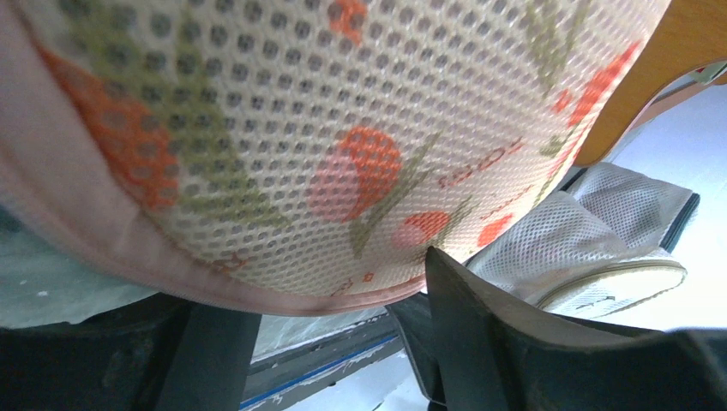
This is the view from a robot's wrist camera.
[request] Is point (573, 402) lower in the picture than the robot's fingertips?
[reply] yes
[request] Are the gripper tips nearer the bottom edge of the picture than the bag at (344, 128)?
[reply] yes
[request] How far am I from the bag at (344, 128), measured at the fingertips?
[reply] around 8.5 cm
